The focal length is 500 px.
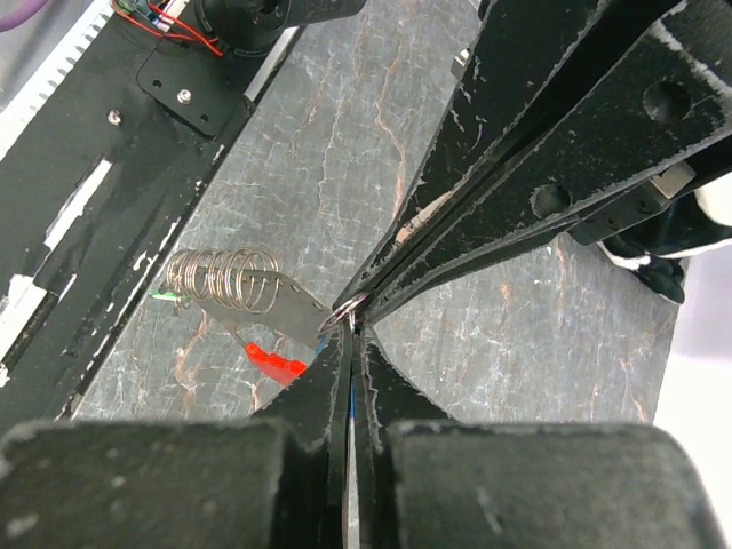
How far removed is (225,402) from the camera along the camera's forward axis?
0.384 meters

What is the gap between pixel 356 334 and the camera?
131mm

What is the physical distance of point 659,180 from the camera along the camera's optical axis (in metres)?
0.126

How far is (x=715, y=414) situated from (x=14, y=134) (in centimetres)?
85.9

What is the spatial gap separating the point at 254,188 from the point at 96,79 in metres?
0.134

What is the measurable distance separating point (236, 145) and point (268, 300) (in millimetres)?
252

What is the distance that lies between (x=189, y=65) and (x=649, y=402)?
0.732 m

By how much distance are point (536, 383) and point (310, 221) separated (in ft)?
1.122

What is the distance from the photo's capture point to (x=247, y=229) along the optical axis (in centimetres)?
40.2

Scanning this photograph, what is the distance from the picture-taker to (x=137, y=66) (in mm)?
357

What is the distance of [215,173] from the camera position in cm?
38.9

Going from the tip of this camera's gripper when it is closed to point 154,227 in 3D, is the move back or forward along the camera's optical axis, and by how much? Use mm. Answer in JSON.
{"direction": "forward", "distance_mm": 212}

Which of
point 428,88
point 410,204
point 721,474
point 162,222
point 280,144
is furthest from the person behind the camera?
point 721,474

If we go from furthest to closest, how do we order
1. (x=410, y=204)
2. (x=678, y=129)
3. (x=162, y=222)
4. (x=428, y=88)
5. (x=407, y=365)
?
1. (x=428, y=88)
2. (x=407, y=365)
3. (x=162, y=222)
4. (x=410, y=204)
5. (x=678, y=129)

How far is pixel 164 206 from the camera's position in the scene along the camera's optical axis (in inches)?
14.40

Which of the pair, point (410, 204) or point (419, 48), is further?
point (419, 48)

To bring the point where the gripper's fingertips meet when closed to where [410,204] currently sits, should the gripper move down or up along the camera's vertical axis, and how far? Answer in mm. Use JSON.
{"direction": "up", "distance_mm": 36}

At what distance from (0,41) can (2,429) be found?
0.249 metres

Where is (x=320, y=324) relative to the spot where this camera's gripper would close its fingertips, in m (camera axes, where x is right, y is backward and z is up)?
(-0.011, -0.020, 0.000)

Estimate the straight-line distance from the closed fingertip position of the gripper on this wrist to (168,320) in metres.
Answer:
0.258

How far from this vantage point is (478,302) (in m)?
0.540

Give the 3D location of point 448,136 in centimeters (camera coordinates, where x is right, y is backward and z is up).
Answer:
(2.0, -12.2, 3.4)

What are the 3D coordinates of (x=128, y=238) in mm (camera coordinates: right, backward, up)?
(-170, -351, 26)

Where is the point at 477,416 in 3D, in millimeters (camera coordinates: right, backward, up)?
(120, -531, -153)

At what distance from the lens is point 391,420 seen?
7.6cm

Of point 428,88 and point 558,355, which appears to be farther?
point 558,355

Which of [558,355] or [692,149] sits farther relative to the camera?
[558,355]
